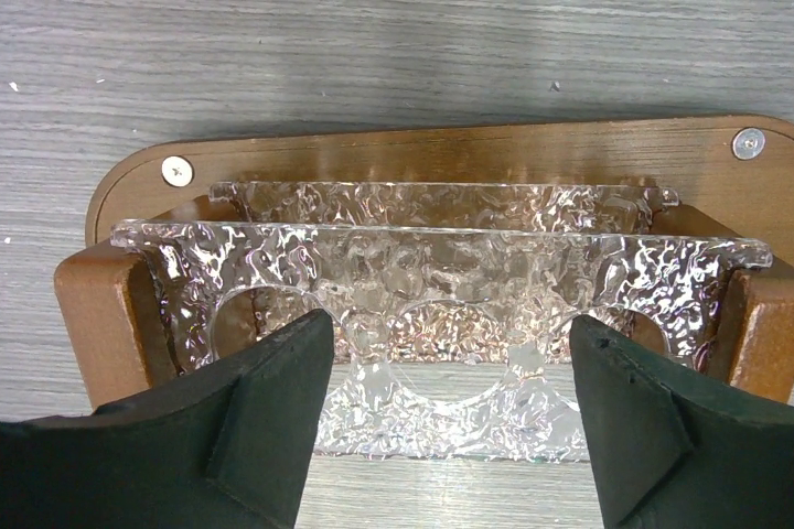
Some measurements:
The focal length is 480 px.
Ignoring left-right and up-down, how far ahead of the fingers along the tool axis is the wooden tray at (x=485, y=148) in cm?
The wooden tray at (x=485, y=148) is 6.7cm ahead.

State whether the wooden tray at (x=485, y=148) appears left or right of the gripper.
Right!

